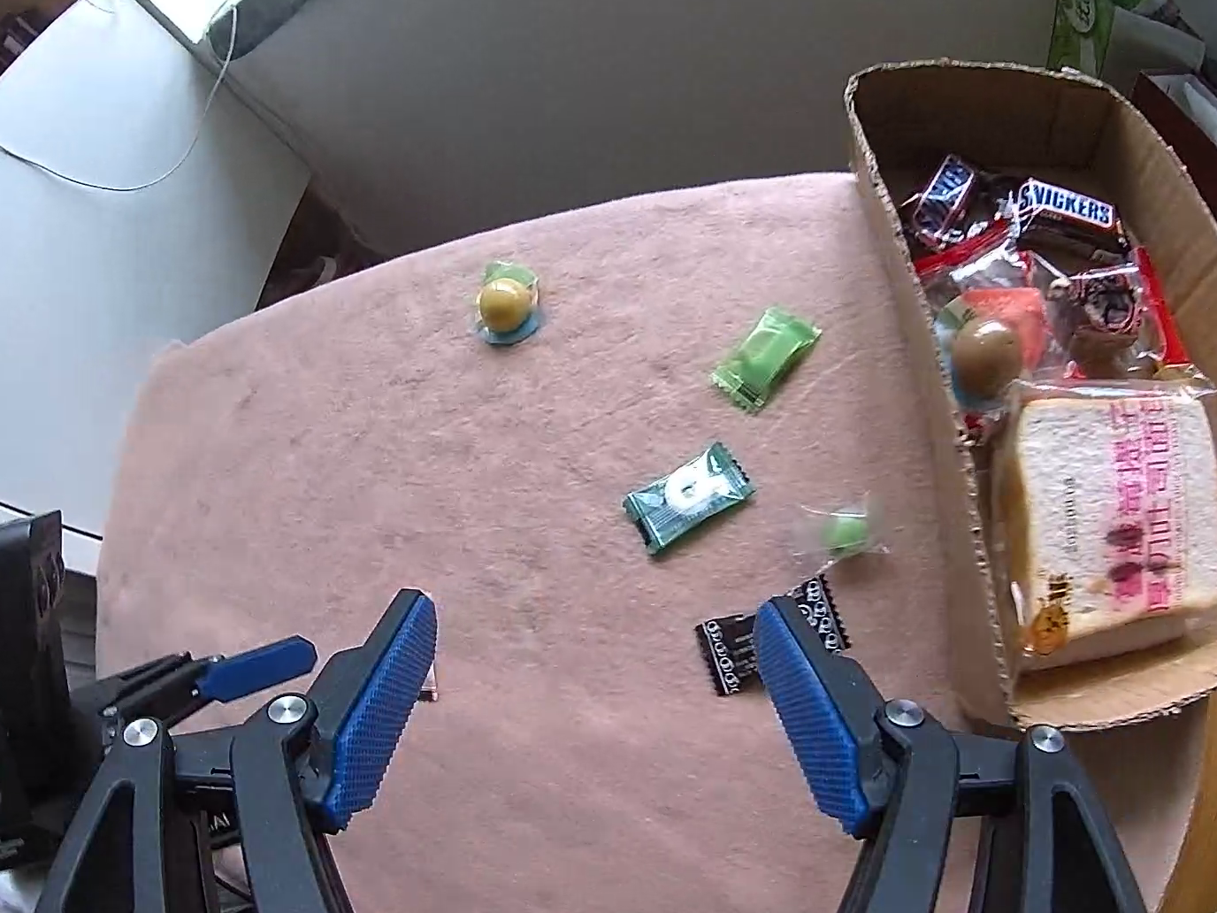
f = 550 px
Operator: Check this for me: is the dark green candy packet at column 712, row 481 narrower than 10 mm?
Robot: nope
Operator: To get to the cardboard box at column 963, row 118 in this view, which way must the dark green candy packet slide, left or right?
Robot: right
Operator: Vertically in the image, from the dark green candy packet to the cardboard box at column 963, row 118: up or down?
Robot: up
